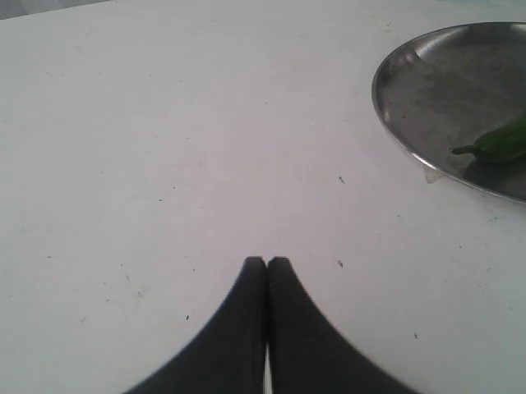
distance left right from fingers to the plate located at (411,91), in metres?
0.133 m right.

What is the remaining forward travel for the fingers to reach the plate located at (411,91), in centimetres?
27.2 cm.

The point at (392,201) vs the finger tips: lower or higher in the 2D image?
Higher.

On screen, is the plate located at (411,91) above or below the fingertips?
Above.

